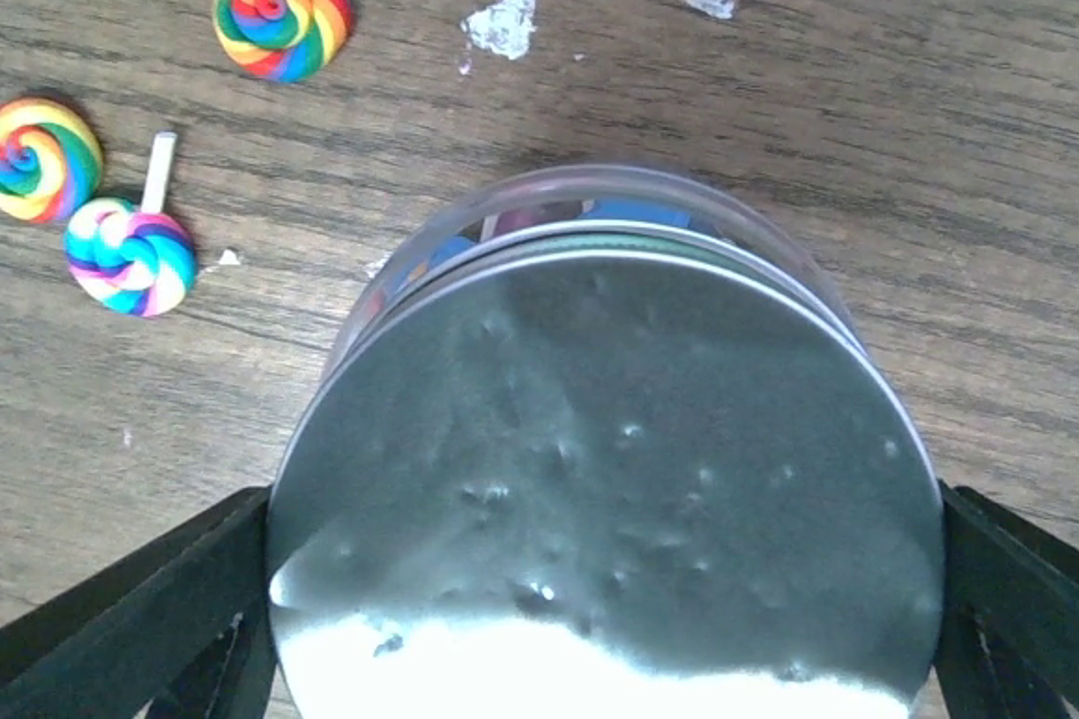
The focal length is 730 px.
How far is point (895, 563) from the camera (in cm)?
8.2
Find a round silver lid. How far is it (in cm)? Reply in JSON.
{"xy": [606, 481], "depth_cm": 8.0}
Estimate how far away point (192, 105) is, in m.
0.154
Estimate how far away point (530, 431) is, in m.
0.080
